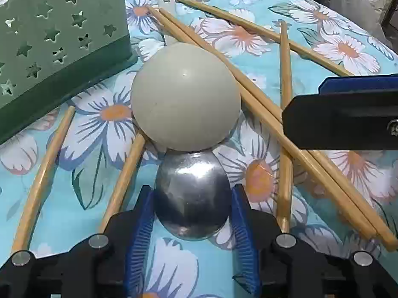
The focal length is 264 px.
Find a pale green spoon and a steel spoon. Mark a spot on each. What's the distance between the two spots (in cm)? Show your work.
Pale green spoon: pixel (187, 100), depth ≈ 11.9 cm
Steel spoon: pixel (192, 194), depth ≈ 11.2 cm
Gap in the image plane ≈ 4.2 cm
Depth gap = 11.9 - 11.2 = 0.7 cm
Straight-line distance = √(gap in the image plane² + depth gap²) = √(4.2² + 0.7²) = 4.3 cm
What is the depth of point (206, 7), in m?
0.224
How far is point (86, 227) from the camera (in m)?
0.106
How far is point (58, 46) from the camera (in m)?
0.135
